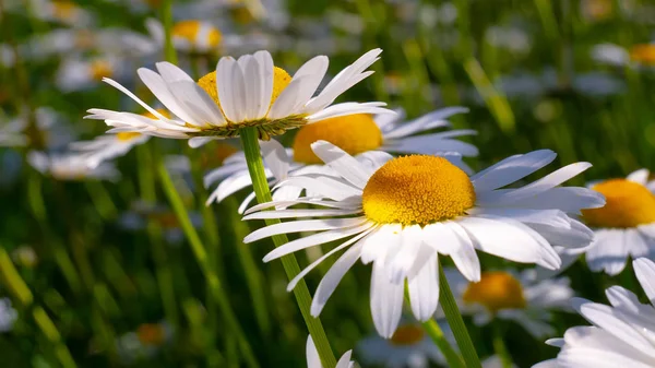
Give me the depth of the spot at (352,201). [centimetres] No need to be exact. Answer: Depth: 20 centimetres.
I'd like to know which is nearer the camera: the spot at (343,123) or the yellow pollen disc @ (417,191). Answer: Should be the yellow pollen disc @ (417,191).
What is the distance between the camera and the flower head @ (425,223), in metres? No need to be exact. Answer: I'd say 0.18 metres.
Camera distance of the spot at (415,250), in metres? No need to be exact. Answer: 0.17 metres.
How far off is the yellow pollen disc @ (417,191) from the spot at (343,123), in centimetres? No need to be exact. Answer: Roughly 6 centimetres.
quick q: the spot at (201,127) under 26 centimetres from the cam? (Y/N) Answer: Y.
